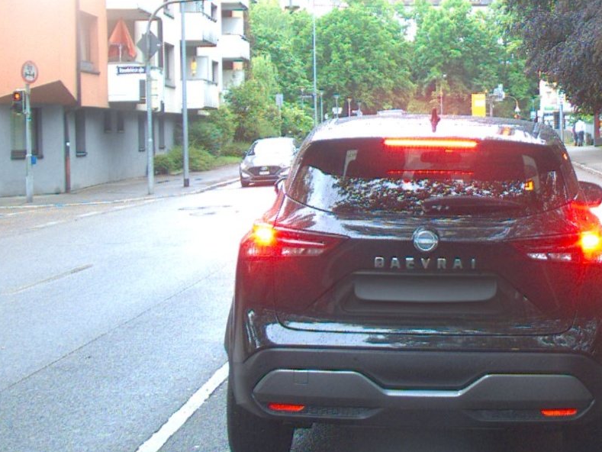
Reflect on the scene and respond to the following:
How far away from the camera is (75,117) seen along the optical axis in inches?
1476

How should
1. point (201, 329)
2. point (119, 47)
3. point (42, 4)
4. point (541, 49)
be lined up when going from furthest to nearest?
point (541, 49) → point (119, 47) → point (42, 4) → point (201, 329)

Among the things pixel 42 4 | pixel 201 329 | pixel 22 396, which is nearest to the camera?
pixel 22 396

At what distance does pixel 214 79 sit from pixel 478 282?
190ft

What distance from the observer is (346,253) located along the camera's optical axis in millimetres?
5146

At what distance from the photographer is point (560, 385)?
500 centimetres

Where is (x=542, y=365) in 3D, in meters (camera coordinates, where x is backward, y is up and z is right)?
(-5.10, -0.56, 1.00)

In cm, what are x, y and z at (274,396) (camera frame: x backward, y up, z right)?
(-522, -67, -10)

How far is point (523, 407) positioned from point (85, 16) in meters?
34.6

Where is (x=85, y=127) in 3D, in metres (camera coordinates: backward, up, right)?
(-38.93, 2.91, -6.50)

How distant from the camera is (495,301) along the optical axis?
507 cm

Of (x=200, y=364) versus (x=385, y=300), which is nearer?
(x=385, y=300)

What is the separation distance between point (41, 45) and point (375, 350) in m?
30.7

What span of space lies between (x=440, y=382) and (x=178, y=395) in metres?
2.83

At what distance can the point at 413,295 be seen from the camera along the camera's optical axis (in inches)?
202

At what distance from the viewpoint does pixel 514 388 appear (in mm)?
5049

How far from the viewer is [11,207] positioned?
32749 millimetres

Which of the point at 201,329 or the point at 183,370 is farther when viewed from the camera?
the point at 201,329

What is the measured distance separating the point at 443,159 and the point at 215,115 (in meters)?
53.8

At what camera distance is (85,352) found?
923 centimetres

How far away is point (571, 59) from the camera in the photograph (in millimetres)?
52636

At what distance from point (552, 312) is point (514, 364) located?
26 cm

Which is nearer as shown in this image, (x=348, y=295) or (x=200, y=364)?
(x=348, y=295)
